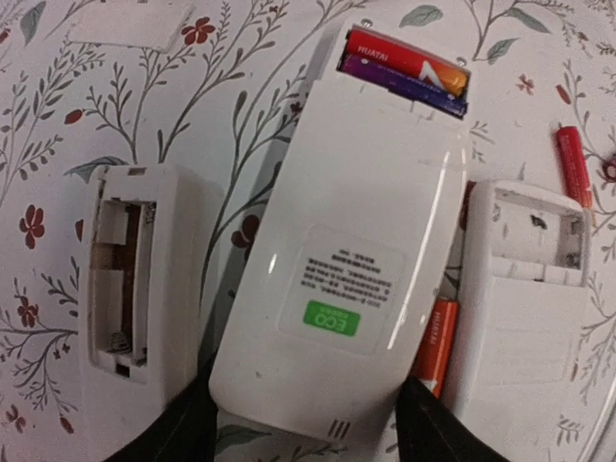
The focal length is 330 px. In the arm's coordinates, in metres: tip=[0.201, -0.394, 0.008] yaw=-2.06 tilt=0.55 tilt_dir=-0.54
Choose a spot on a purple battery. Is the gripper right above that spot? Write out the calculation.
Purple battery: pixel (402, 86)
Where the gripper would land: (306, 392)
Gap right in the picture: about 0.031 m
Gap up in the picture: about 0.096 m
Picture right, in the arm's axes = (cos(yaw), sin(yaw)) = (cos(-2.06), sin(-2.06)) = (-0.470, -0.883)
Picture up, in the arm's axes = (-sin(yaw), cos(yaw)) = (0.883, -0.470)
Move = gap right * picture right + gap up * picture up = 0.031 * (-0.470, -0.883) + 0.096 * (0.883, -0.470) = (0.070, -0.072) m
New position = tip + move = (0.201, -0.394) + (0.070, -0.072) = (0.271, -0.466) m
Length of the move = sqrt(0.070^2 + (-0.072)^2) = 0.100 m
Lined up (within 0.02 m)? 0.100 >= 0.02, so no
